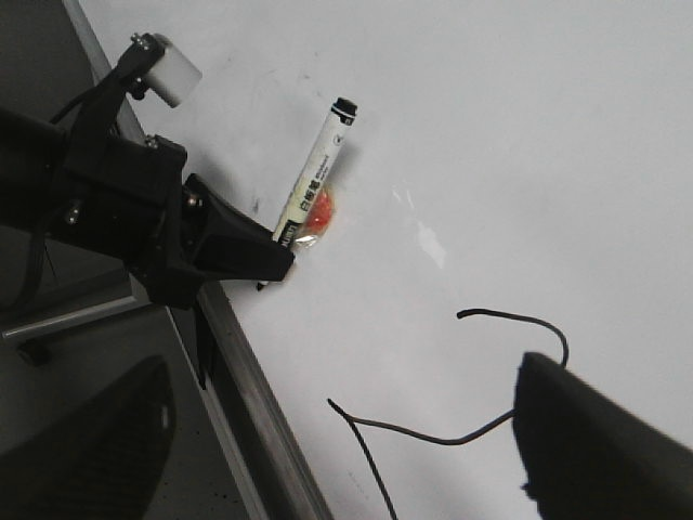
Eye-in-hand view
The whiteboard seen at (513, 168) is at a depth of 28.3 cm.
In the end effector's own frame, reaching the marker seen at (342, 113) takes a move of 0.2 cm to the left, 3.5 cm up and 22.5 cm forward.
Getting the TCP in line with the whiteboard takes 8.9 cm to the right and 1.1 cm up.
